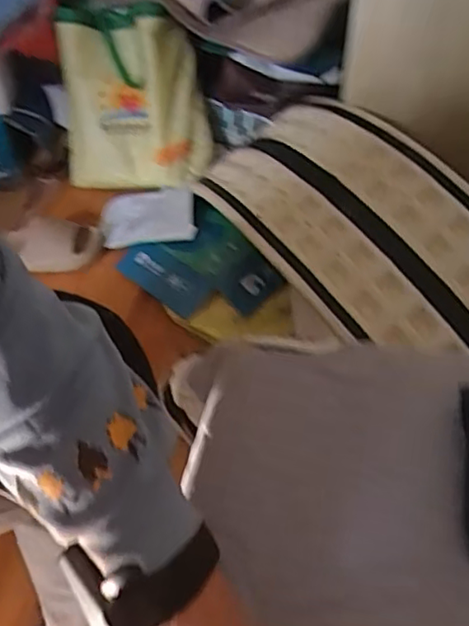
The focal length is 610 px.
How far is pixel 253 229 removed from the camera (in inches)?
37.47

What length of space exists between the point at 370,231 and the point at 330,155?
0.567 ft

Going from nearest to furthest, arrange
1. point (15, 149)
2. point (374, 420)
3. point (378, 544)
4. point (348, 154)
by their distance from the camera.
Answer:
point (378, 544), point (374, 420), point (348, 154), point (15, 149)

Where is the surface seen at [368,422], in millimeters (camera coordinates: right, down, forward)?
(99, 81, 453)

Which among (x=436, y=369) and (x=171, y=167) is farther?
(x=171, y=167)

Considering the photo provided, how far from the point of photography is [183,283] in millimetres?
1107

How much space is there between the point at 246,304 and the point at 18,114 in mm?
699

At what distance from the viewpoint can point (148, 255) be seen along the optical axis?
45.05 inches

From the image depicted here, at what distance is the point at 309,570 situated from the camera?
0.380 m

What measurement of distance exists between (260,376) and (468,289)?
45.8 centimetres

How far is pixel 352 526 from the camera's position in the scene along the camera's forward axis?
1.300ft

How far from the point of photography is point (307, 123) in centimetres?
105.9

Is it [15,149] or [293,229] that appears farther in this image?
[15,149]

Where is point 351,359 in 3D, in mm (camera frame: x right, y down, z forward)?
(97, 38, 507)

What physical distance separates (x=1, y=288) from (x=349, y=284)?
61.6 centimetres

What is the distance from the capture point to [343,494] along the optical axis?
414 mm

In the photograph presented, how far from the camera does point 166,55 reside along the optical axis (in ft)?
4.079

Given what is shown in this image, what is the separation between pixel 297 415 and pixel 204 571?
5.95 inches

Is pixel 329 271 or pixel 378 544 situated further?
pixel 329 271

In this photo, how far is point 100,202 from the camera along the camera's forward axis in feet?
4.554

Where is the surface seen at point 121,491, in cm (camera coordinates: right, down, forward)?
(-5.7, 9.1, 31.4)

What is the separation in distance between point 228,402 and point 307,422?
69 millimetres

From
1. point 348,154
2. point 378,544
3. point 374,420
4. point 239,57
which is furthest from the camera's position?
point 239,57
